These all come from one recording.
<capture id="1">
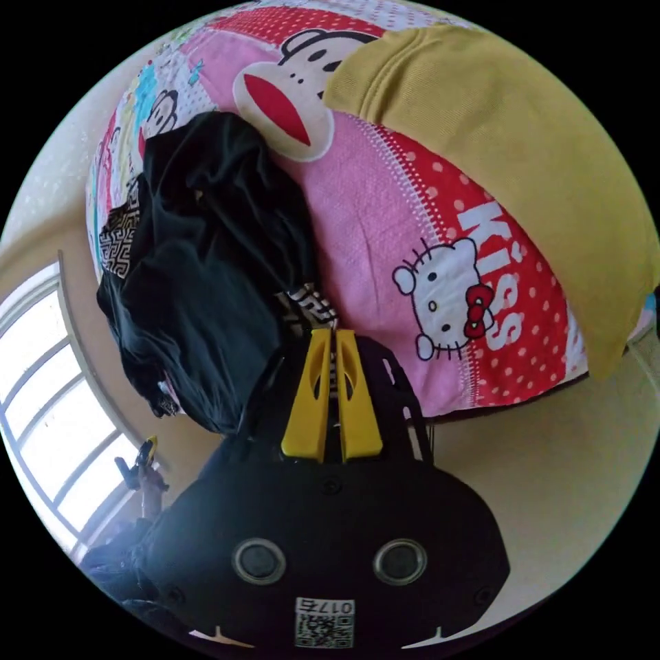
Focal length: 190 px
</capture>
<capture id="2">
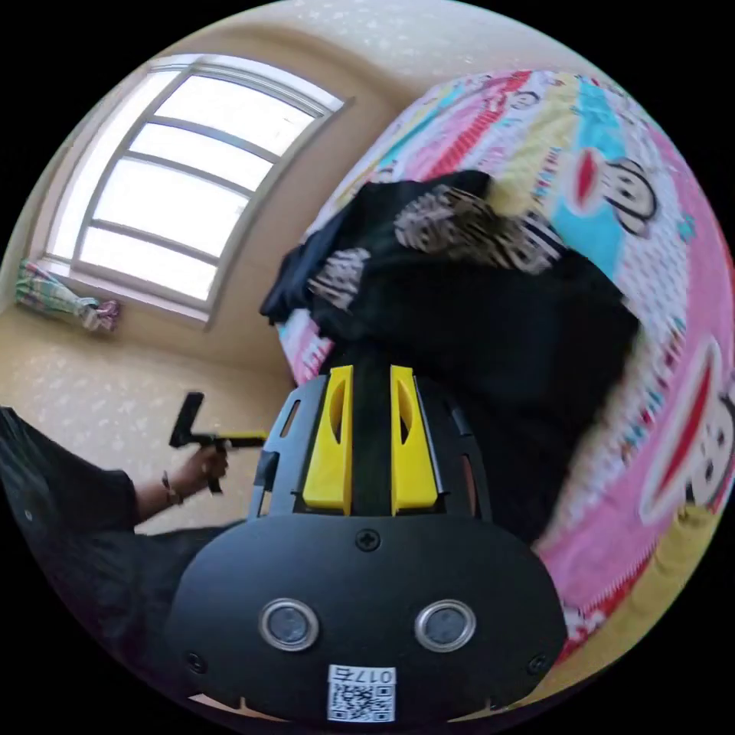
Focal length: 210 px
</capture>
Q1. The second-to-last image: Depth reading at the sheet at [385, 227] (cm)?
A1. 13.2 centimetres

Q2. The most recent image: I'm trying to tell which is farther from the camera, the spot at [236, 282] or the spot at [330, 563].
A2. The spot at [236, 282]

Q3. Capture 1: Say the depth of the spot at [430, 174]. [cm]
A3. 10.0 centimetres

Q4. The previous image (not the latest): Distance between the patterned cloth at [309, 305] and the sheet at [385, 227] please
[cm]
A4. 9.4 centimetres

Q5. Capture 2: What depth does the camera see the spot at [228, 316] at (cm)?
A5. 129.2 centimetres

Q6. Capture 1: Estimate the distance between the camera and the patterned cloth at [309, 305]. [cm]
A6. 17.6 centimetres

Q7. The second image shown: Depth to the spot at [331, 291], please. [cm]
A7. 42.8 centimetres

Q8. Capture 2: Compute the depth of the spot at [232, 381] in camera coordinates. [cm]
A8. 137.4 centimetres

